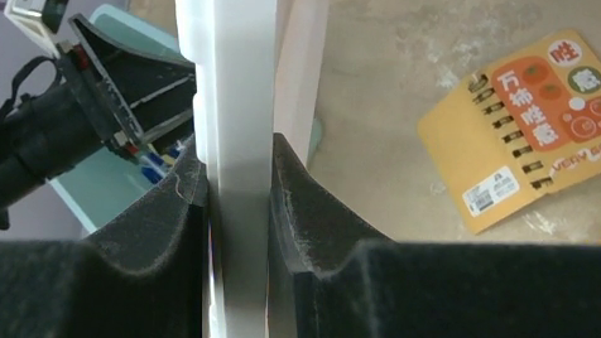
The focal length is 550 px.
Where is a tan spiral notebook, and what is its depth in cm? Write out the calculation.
Position in the image: (537, 125)
Opposite edges: (504, 59), (565, 187)
Size in the image = sqrt((565 - 504)^2 + (187 - 59)^2) = 142 px
Physical size ≈ 10.2 cm
Depth = focal length * physical size / size in the image = 550 * 10.2 / 142 = 39.5 cm
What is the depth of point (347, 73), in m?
0.544
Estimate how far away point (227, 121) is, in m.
0.097
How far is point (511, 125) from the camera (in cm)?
39.8
